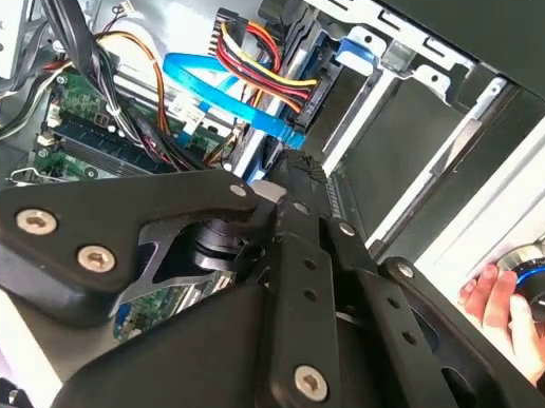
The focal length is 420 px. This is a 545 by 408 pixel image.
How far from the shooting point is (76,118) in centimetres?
34.4

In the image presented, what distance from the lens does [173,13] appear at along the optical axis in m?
0.318

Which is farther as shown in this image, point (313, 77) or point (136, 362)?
point (313, 77)

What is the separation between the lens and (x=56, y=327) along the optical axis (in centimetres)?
6.7

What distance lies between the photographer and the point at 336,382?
6.5 cm

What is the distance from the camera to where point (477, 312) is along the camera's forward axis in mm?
430

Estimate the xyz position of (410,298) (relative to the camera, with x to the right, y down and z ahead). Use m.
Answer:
(0.036, 0.025, 0.110)

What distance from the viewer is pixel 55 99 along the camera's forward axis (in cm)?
33.2

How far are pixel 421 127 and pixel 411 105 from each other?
0.042m

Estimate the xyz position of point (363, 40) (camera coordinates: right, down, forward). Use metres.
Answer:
(0.039, -0.070, 0.179)

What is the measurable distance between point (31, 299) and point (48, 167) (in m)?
0.344

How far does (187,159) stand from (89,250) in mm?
233

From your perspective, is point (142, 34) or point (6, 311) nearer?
point (6, 311)

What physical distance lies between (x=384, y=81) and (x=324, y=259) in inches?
4.92

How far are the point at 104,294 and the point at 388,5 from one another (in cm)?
15.1

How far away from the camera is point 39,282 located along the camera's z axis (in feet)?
0.213

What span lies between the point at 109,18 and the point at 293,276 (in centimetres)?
30.4

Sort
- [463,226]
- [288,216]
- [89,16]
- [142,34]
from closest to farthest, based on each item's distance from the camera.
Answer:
[288,216], [89,16], [142,34], [463,226]

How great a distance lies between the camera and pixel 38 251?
0.066 metres

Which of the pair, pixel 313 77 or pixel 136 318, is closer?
pixel 313 77

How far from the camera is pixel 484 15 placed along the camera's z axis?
0.160 m

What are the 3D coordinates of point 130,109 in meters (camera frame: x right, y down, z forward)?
(-0.098, -0.065, 0.286)

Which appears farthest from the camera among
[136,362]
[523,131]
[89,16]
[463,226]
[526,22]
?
[463,226]
